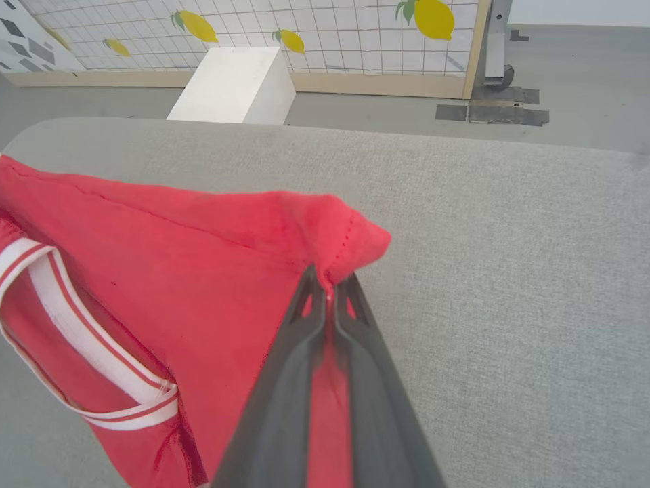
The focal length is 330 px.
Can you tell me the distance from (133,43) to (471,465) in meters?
1.26

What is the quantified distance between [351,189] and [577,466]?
283mm

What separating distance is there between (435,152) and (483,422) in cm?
26.2

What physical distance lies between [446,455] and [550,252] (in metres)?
0.18

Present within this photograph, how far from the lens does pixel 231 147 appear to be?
421 millimetres

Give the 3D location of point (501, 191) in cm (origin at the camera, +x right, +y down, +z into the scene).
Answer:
(16.9, -5.0, 32.2)

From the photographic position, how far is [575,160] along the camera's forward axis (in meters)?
0.33

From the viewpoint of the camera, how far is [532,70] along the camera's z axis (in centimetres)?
82.4

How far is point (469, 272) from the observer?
28.7cm

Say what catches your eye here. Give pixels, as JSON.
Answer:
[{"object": "cloth", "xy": [351, 237]}]

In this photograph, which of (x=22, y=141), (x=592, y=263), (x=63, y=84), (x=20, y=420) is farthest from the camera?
(x=63, y=84)

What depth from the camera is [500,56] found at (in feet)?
2.53

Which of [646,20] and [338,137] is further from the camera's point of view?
[646,20]

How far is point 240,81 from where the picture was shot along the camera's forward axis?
0.82 m

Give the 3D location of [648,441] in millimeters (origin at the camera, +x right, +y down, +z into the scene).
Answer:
(216, 131, 216)

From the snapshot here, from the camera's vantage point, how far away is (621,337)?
24.5cm

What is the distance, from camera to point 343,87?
35.66 inches

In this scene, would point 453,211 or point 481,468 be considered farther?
point 453,211
